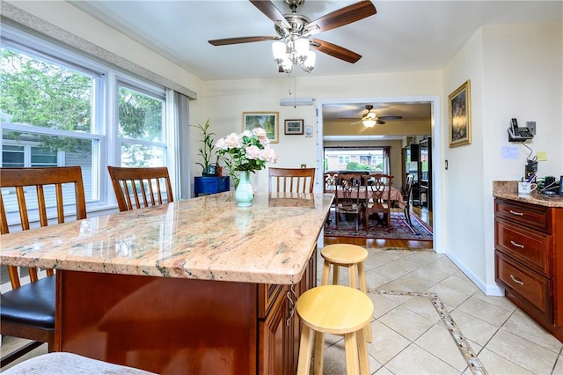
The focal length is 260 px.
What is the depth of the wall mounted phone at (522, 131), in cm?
210.9
